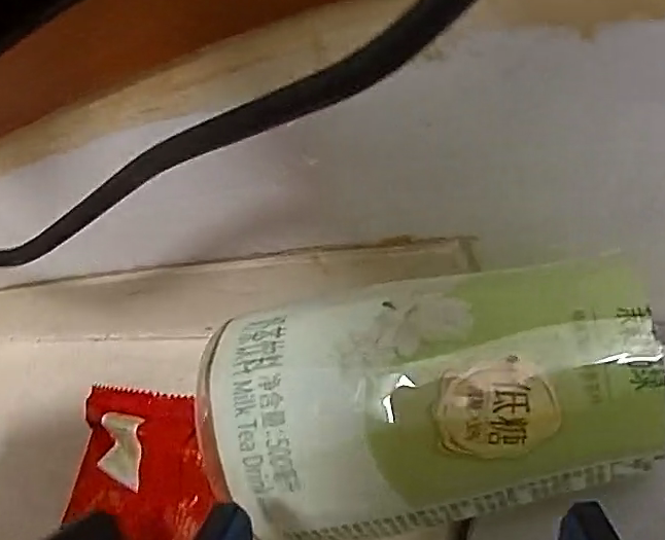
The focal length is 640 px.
Along the camera's viewing axis, the wrapper at (x=124, y=465) is 205 millimeters out.
The spot at pixel (x=299, y=250) sits deeper in the scene than the bottle at (x=445, y=424), by 83 millimeters.
The spot at pixel (x=622, y=237) is at a depth of 153 millimeters.
The z-distance from the camera to the spot at pixel (x=14, y=465) is 275 millimeters.
The estimated depth of the spot at pixel (x=586, y=404) from the camera is 118 millimeters.
In camera coordinates, the spot at pixel (x=474, y=84) has a depth of 138 millimeters.
By my estimate, the spot at pixel (x=387, y=508) is 132 millimeters from the camera.
The bottle at (x=445, y=424) and the spot at pixel (x=14, y=465) sit about 245 millimeters from each other.
